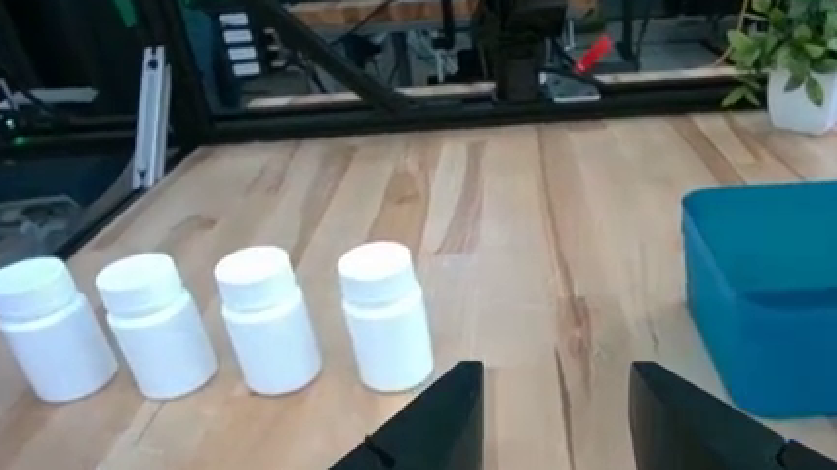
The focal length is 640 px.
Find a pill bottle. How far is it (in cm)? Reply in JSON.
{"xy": [47, 320], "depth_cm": 32.1}
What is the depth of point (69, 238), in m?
0.522
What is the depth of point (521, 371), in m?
0.344
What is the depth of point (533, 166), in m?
0.596
